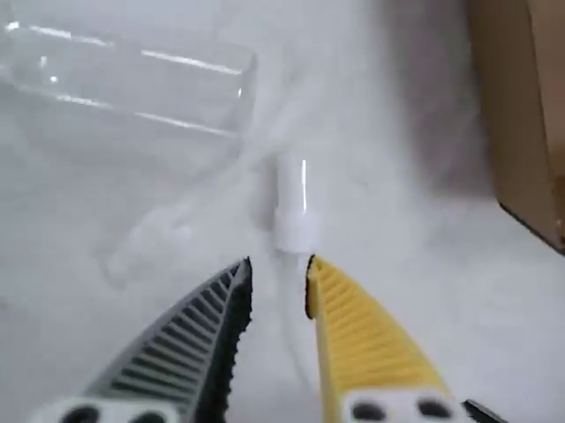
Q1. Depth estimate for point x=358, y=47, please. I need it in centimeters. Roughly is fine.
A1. 17

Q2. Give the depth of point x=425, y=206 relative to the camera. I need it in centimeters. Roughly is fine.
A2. 19

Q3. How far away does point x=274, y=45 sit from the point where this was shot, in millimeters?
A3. 173

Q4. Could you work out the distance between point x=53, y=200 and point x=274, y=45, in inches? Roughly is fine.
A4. 5

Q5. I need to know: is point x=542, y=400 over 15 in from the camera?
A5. no

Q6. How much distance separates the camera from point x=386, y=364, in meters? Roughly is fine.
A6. 0.09

